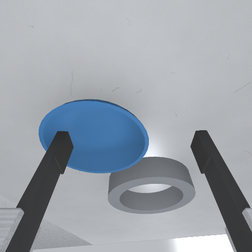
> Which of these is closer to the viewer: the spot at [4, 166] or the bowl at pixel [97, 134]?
the bowl at pixel [97, 134]
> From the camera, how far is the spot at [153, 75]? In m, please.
0.106 metres
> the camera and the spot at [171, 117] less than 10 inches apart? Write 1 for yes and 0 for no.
1
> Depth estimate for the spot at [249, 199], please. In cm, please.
25.1 centimetres
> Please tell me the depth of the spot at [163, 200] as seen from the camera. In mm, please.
214 millimetres
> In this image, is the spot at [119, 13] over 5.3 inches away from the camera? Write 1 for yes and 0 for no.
0
